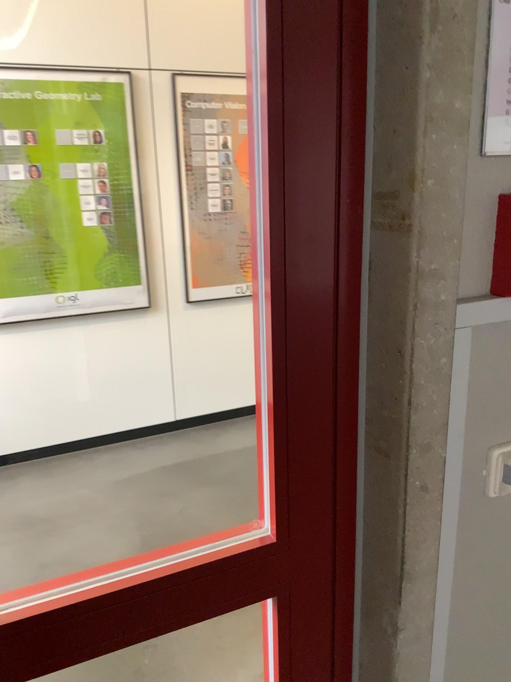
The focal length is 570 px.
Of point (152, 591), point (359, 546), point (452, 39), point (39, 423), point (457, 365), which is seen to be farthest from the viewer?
point (39, 423)

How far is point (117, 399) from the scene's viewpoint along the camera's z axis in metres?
3.50

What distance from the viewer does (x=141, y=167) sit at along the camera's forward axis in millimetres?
3195

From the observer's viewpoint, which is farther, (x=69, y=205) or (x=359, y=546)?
(x=69, y=205)

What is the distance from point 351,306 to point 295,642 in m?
0.52

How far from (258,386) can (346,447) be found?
0.17 m

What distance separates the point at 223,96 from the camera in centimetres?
329

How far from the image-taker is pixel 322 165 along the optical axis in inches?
27.2

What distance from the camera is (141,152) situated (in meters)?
3.17

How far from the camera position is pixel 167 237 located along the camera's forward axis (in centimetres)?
336

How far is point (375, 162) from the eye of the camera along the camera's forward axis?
0.71 meters

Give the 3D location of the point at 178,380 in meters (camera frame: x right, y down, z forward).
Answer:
(-0.49, 0.30, 3.63)

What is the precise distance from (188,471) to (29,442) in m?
0.97

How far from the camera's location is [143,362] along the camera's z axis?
351cm

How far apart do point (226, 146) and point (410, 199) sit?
288 cm

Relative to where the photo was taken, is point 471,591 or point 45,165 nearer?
point 471,591

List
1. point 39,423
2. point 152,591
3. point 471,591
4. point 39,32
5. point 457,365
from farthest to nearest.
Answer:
point 39,423, point 39,32, point 471,591, point 457,365, point 152,591

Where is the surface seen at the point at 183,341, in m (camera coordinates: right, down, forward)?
(-0.45, 0.05, 3.58)

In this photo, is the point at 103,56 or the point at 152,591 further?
the point at 103,56

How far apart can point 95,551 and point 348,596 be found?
6.29 feet

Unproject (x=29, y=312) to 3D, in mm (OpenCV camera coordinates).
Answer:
(-1245, -120, 3135)

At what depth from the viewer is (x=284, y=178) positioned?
26.2 inches

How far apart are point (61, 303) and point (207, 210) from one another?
1.02m
